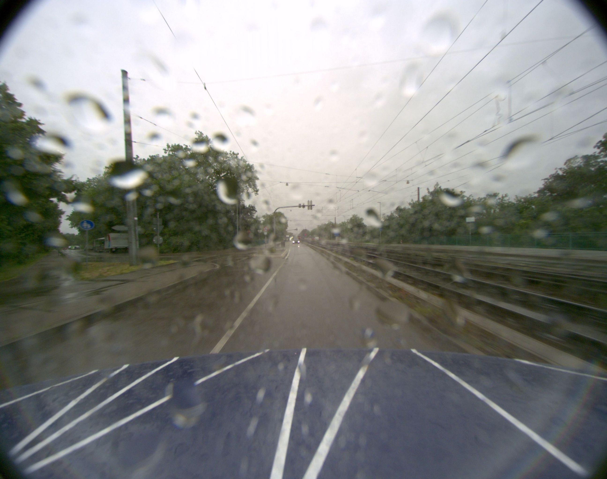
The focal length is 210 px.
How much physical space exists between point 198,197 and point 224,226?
5.67 meters

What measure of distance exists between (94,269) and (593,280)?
23158 mm

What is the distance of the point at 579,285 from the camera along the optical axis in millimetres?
5842

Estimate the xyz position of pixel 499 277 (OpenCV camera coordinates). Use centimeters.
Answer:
(672, 122, 736)

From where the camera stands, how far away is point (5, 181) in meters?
12.5

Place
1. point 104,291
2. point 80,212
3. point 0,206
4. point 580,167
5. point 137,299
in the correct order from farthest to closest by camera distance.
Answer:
point 80,212 → point 580,167 → point 0,206 → point 104,291 → point 137,299

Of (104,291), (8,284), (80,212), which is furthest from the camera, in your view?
(80,212)

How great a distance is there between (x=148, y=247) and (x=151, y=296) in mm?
32527

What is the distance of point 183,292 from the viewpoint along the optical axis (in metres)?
7.02

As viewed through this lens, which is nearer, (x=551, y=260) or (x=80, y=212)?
(x=551, y=260)

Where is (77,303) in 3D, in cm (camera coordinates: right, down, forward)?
(-608, 165, 570)

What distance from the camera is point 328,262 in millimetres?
13842

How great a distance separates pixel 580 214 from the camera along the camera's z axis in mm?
22586

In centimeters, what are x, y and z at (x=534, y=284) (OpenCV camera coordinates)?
(661, 123, 613)

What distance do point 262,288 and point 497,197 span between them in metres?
68.3

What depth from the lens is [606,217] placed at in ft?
77.4

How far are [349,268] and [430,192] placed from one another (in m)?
37.2

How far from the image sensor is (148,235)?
113ft

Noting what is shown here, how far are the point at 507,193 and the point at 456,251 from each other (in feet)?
168

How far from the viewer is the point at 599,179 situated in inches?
1045

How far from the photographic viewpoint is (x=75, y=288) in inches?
311

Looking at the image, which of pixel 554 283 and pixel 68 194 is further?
pixel 68 194

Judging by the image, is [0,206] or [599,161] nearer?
[0,206]
